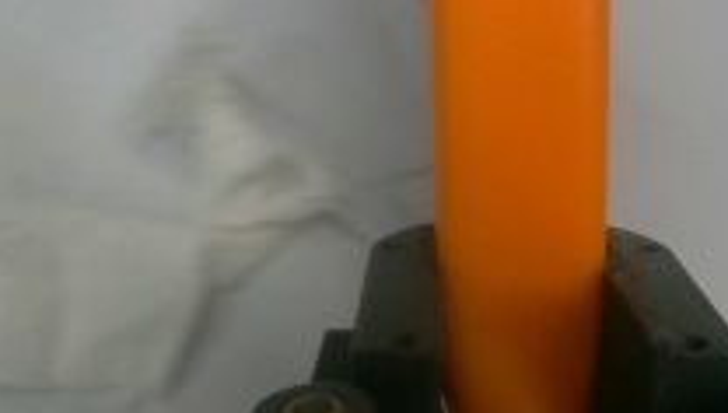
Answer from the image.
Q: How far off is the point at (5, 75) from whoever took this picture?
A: About 17.7 cm.
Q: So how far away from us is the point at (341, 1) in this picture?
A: About 17.5 cm.
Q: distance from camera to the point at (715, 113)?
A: About 16.7 cm.
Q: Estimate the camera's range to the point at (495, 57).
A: About 8.7 cm.
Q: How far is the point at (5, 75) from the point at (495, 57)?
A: About 13.0 cm.
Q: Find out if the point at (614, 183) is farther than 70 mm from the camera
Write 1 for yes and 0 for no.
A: 1
